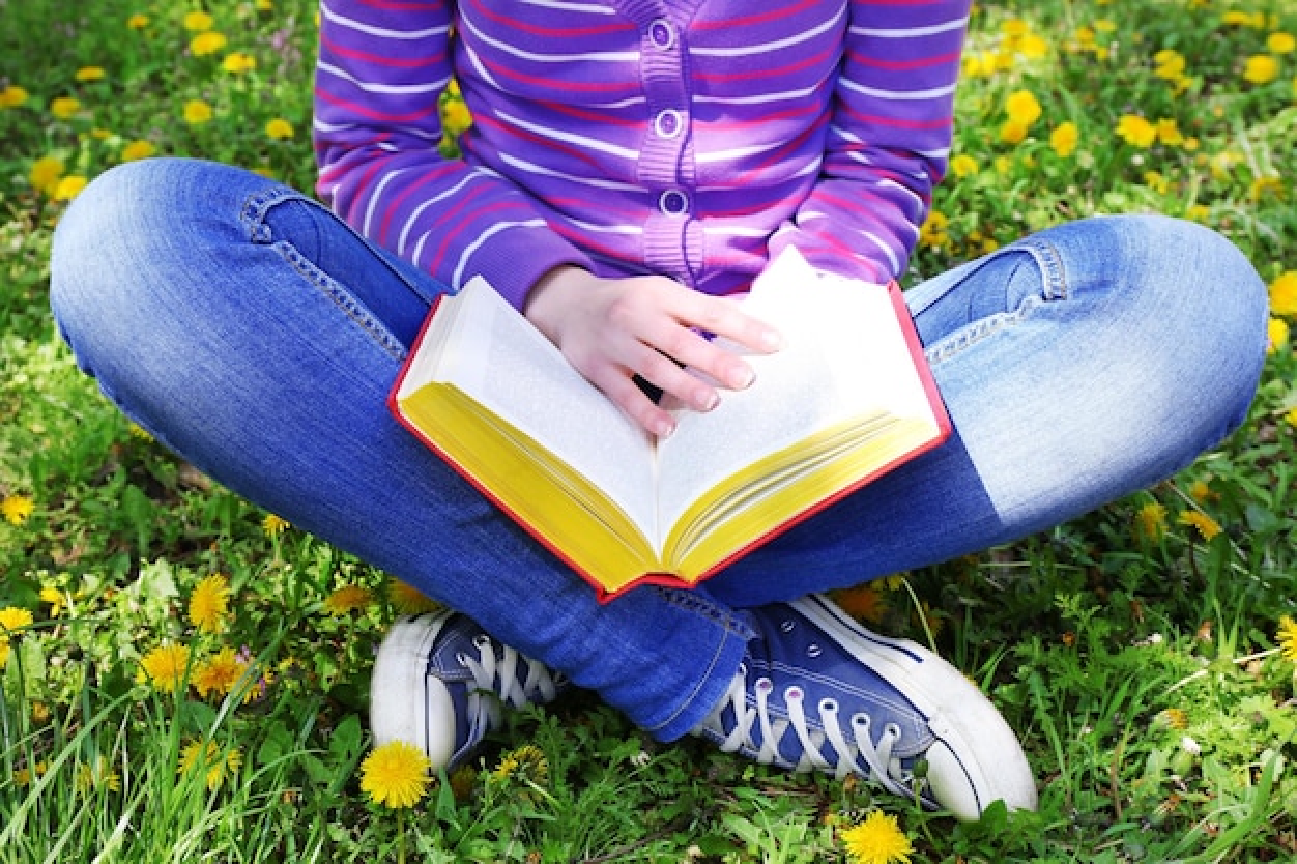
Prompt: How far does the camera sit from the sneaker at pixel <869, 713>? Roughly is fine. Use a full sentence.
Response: The z-distance from the camera to the sneaker at pixel <869, 713> is 109cm.

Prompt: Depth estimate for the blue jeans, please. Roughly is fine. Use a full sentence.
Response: The blue jeans appears at a camera distance of 103cm.

